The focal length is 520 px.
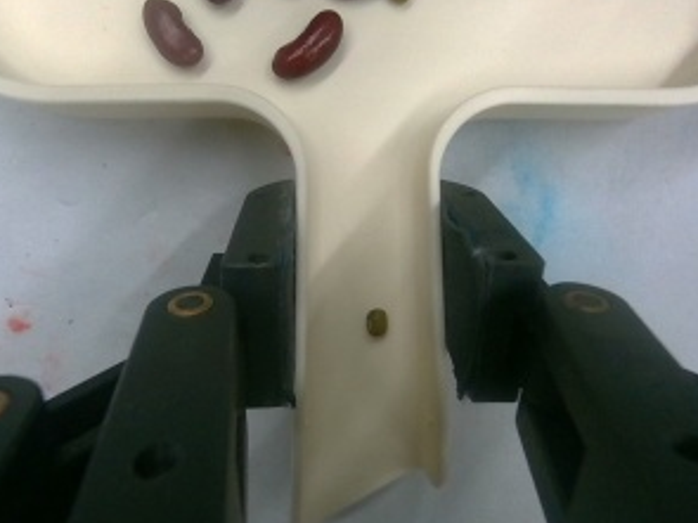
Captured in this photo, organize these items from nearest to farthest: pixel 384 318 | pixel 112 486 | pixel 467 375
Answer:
pixel 112 486, pixel 467 375, pixel 384 318

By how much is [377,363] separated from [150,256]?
0.054 metres

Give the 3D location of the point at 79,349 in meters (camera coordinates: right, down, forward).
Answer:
(-0.058, 0.019, 0.109)

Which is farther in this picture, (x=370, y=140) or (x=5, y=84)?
(x=370, y=140)

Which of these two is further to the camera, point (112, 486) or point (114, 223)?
point (114, 223)

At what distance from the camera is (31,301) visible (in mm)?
109

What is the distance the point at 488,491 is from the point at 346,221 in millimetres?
68

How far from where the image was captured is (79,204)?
10.9 cm

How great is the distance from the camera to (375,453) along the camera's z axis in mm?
99

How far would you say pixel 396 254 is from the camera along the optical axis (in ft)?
0.339

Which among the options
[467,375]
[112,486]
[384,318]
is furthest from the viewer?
[384,318]

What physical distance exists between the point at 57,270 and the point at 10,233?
1.3 centimetres

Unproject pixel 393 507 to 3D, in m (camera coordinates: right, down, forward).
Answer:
(0.009, 0.052, 0.108)

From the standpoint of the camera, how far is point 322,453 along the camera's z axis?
0.099m

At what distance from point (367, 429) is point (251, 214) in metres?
0.047

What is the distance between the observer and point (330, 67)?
10.7cm

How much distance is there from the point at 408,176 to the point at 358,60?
2.7 cm

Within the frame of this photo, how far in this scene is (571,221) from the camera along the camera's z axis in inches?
4.56

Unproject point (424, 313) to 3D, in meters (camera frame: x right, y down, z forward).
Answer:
(0.015, 0.010, 0.100)

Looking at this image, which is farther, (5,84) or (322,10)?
(322,10)

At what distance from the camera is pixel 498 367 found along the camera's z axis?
7.9cm

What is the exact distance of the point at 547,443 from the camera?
6.9cm
